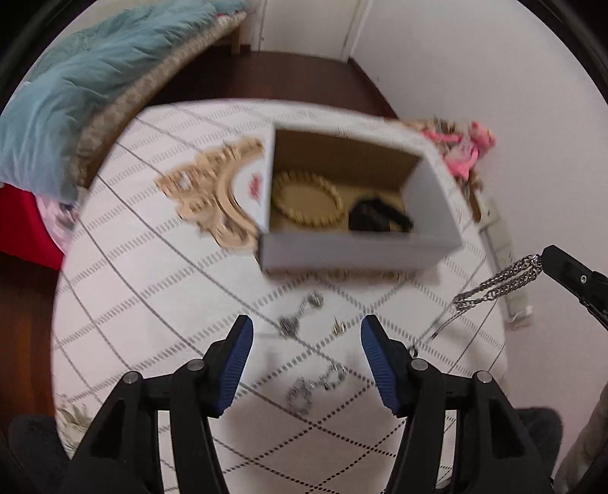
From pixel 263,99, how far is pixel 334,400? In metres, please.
1.377m
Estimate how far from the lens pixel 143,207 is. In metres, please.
0.206m
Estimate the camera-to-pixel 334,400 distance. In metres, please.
0.169m
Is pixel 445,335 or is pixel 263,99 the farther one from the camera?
Pixel 263,99
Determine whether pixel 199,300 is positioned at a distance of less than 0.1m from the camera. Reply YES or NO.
NO
